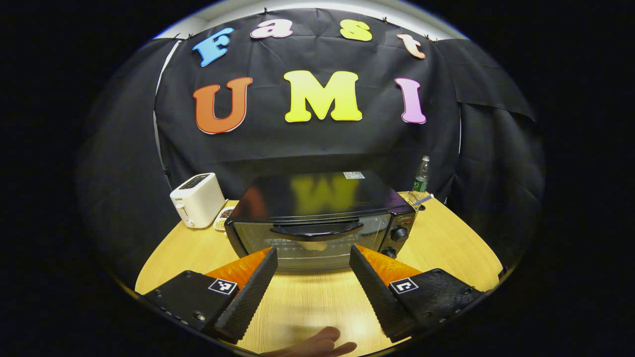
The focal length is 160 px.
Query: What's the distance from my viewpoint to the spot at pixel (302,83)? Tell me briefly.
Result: Roughly 53.6 cm from the viewpoint.
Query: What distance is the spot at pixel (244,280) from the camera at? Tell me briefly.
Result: 7.6 cm from the camera.
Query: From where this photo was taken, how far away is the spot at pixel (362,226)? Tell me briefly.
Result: Maybe 20.7 cm.
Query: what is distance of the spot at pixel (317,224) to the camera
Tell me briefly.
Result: 20.8 cm or so.
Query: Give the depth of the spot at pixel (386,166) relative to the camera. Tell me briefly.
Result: That's 69.4 cm.
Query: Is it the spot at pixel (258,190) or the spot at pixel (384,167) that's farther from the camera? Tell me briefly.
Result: The farther one is the spot at pixel (384,167).
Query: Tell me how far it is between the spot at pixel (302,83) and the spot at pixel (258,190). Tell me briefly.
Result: I'd say 53.8 cm.
